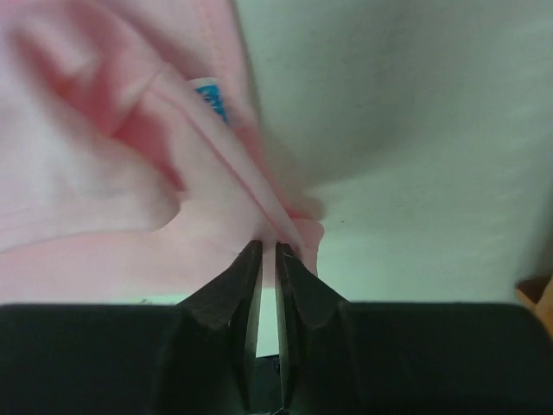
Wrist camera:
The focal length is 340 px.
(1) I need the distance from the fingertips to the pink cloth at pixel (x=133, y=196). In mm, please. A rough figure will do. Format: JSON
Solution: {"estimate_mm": 61}
